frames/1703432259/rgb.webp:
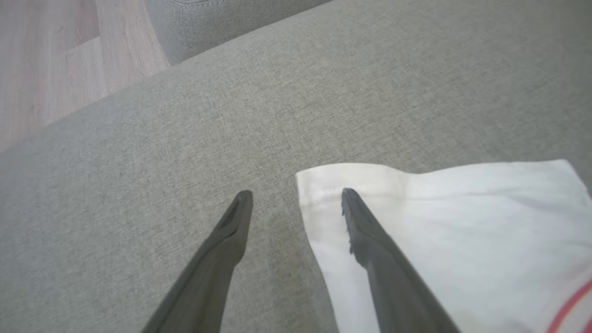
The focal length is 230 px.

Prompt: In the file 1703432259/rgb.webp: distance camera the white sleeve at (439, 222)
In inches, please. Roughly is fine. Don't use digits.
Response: four inches

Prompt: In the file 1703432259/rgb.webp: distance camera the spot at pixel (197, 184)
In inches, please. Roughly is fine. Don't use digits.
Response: five inches

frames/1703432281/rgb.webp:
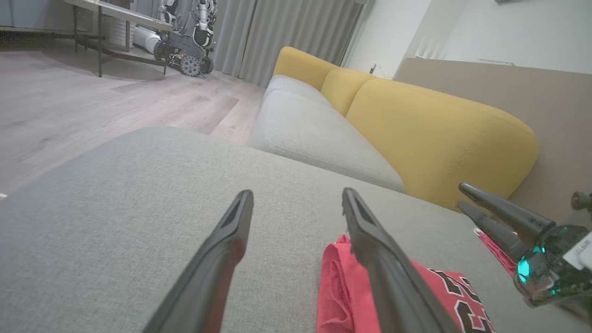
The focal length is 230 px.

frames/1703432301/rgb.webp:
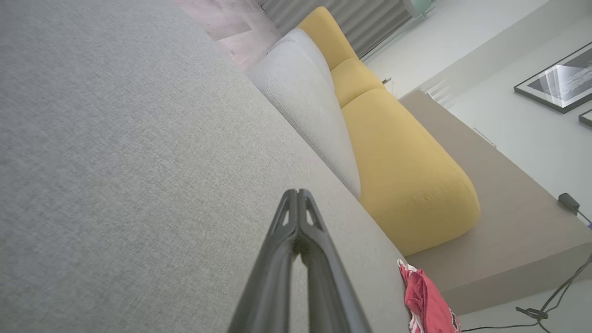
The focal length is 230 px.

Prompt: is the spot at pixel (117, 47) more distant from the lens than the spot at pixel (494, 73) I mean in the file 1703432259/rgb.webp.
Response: yes

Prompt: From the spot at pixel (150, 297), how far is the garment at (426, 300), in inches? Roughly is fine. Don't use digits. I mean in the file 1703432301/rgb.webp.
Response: twenty inches

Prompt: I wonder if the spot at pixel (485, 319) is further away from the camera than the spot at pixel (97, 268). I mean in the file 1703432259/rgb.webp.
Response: no

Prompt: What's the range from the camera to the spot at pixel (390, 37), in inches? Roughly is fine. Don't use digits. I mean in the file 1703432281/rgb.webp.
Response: eighty-one inches

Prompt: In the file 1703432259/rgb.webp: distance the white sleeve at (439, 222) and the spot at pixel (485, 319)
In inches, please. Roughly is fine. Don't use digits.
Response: two inches

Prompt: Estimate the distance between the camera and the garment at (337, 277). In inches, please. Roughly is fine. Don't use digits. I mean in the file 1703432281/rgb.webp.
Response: nine inches

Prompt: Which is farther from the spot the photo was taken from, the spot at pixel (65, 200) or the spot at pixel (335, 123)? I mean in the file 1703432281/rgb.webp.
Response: the spot at pixel (335, 123)

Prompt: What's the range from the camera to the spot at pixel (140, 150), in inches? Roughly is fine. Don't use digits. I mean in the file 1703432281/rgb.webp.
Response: fourteen inches

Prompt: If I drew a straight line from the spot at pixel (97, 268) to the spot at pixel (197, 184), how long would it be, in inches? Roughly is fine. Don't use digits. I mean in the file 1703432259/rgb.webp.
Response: three inches

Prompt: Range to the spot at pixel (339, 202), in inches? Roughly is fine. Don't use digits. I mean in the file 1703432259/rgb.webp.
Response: four inches

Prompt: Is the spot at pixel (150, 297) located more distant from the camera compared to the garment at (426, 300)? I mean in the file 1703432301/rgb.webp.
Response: no

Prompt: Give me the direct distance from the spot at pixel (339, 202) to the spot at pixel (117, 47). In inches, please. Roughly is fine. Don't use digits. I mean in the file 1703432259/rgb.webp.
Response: thirty-seven inches

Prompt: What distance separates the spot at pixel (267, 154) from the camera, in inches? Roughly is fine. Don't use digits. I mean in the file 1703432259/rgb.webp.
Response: five inches

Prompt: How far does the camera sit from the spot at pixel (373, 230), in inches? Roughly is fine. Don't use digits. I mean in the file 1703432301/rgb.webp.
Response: twenty-one inches

